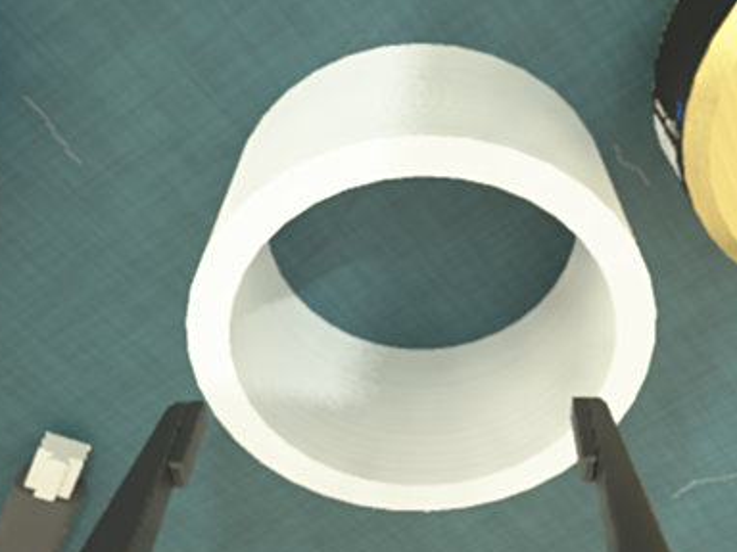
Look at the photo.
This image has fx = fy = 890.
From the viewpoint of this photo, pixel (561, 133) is 17.3 centimetres away.
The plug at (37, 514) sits 25.9 centimetres from the camera.
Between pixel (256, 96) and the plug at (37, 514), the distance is 13.6 centimetres.
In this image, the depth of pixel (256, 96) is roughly 20.1 centimetres.
